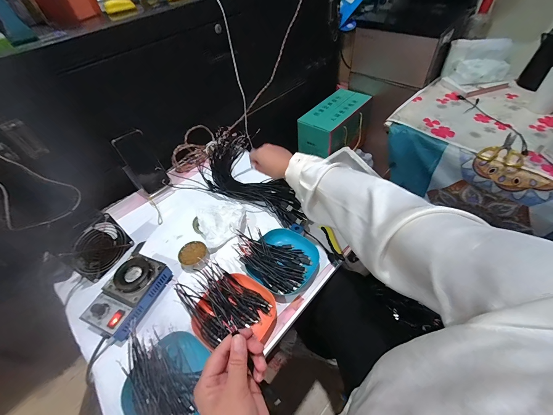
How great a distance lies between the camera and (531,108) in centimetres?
82.8

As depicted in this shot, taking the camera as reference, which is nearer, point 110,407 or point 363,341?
point 110,407

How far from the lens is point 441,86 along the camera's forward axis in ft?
3.115

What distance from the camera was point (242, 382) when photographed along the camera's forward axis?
0.905 feet

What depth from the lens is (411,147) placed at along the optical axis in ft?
2.651

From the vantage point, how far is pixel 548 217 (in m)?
0.662

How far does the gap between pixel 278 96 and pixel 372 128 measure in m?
0.468

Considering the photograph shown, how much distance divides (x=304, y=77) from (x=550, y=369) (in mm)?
1125

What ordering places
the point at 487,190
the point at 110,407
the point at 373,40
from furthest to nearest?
the point at 373,40, the point at 487,190, the point at 110,407

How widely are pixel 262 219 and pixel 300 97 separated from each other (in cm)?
70.6

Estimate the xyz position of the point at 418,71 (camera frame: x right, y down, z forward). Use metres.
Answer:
(0.548, -0.523, 0.983)

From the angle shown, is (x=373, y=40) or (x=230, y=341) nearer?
(x=230, y=341)

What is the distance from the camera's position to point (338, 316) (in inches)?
21.22

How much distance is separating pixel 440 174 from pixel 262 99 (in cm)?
70.6

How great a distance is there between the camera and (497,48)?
0.862 meters

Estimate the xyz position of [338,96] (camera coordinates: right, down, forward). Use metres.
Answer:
(0.272, -0.488, 1.126)

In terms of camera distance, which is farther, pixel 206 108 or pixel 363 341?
pixel 206 108

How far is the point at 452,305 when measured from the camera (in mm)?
261

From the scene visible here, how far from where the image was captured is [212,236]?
1.975ft

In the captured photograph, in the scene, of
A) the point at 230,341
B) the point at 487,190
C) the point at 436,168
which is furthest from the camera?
the point at 436,168

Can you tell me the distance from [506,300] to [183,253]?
0.534m

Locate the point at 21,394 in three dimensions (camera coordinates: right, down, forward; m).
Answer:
(-1.016, 0.746, 1.019)

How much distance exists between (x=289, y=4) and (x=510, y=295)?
97.8 cm
